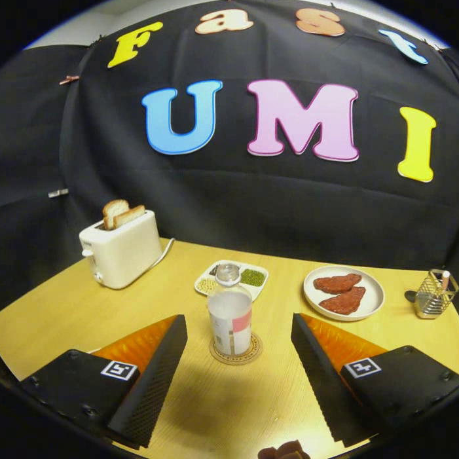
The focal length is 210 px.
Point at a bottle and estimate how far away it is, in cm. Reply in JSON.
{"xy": [230, 318], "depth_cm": 24.0}
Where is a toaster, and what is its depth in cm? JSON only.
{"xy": [122, 249], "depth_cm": 47.6}
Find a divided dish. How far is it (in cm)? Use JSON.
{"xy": [246, 279], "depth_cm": 49.7}
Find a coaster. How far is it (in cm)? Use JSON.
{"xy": [236, 354], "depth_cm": 29.4}
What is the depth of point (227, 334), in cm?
25.7
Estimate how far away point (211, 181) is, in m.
0.712
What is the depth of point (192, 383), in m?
0.242
